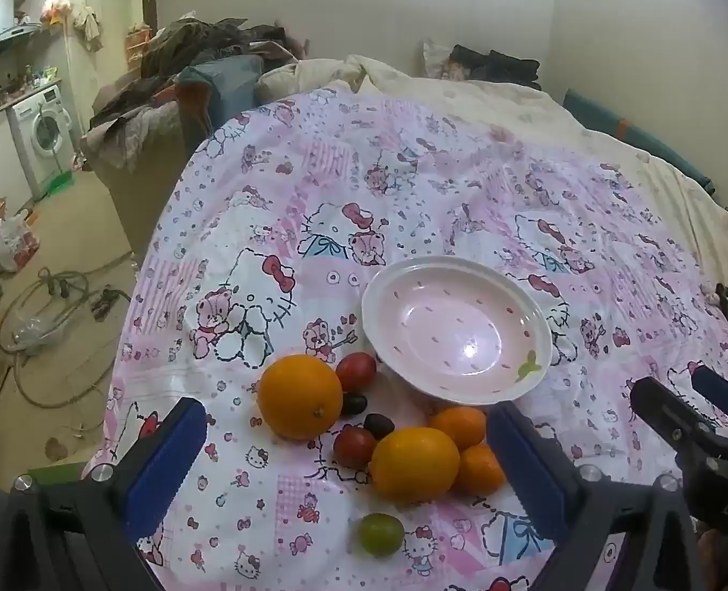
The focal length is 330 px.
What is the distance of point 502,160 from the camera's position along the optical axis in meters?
0.616

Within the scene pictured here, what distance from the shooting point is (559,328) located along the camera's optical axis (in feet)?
1.105

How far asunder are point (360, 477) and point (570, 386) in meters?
0.226

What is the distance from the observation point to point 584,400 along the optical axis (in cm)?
26.6

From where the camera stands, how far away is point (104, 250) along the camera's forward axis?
1.084 meters

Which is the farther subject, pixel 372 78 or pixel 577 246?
pixel 372 78

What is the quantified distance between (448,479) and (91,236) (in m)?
1.700

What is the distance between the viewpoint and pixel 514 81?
48.99 inches

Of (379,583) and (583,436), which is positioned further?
(583,436)

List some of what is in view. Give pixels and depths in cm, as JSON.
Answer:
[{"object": "pink plate", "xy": [456, 328], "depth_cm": 33.9}]

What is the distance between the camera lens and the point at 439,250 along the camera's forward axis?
40.9 centimetres

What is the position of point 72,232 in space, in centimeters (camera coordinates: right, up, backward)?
(-148.8, 34.8, -118.7)

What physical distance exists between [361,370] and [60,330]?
118.7cm

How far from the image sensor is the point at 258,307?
0.974 feet

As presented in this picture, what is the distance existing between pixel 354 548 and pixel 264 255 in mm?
289

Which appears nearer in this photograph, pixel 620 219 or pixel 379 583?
pixel 379 583

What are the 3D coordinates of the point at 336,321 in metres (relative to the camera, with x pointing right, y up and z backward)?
(-0.026, -0.025, -0.316)

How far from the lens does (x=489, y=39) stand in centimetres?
125.4
